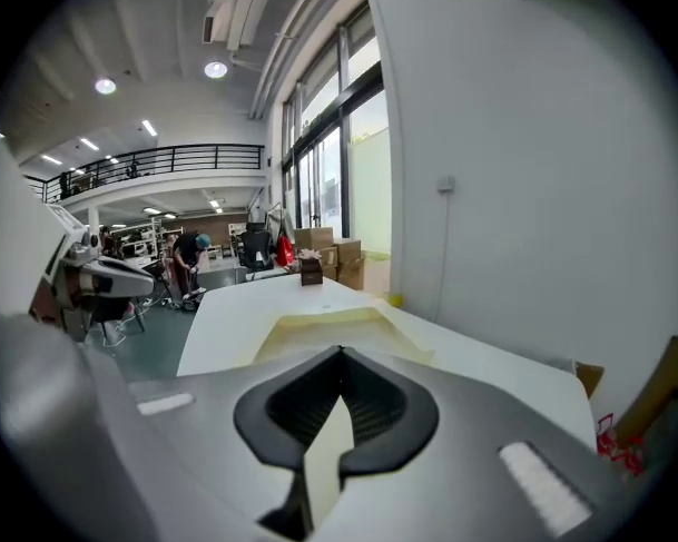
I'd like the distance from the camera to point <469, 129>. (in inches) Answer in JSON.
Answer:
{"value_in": 21.8}
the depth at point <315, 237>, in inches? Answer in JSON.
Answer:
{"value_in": 51.6}
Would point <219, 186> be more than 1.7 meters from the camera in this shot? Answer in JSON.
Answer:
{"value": true}
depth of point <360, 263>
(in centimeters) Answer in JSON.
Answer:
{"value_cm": 160.8}
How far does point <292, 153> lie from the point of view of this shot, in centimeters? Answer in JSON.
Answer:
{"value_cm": 306.9}
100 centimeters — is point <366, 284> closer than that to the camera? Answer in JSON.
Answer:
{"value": false}
